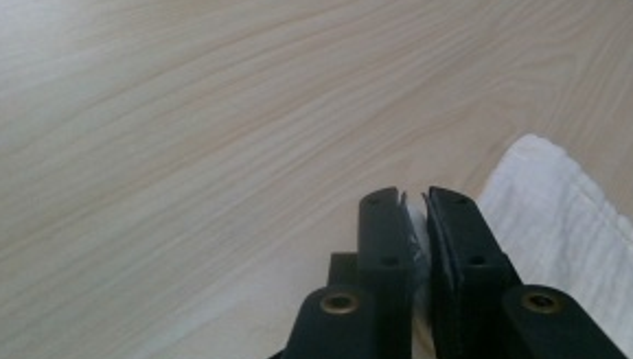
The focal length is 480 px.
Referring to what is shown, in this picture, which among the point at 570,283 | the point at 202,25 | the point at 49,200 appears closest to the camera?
the point at 49,200

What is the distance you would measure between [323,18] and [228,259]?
0.172 metres

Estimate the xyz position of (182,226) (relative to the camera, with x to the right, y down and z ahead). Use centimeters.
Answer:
(-5.2, 1.9, 19.2)

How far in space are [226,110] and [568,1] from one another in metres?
0.349

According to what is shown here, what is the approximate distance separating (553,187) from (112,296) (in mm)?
209

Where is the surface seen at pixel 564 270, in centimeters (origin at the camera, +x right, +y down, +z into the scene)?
(11.7, 4.3, 21.1)

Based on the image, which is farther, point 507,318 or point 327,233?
point 327,233

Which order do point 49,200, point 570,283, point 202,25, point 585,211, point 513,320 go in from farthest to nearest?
point 202,25, point 585,211, point 570,283, point 49,200, point 513,320

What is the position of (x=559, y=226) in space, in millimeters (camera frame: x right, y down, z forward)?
(120, 23, 222)

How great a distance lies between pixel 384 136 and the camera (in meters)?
0.249

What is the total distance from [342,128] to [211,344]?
125mm

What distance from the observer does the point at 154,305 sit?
17.2 cm

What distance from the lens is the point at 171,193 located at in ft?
0.653

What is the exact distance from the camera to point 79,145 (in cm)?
20.2

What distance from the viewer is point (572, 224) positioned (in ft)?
0.739

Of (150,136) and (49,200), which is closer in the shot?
(49,200)

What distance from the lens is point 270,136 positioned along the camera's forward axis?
0.753ft

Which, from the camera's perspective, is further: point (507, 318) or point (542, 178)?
point (542, 178)

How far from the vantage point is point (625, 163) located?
0.293 m

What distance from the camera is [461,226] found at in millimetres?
75

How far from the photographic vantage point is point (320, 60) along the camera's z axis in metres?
0.272

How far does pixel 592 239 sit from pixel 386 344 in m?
0.194

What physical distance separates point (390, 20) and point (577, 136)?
0.474 ft
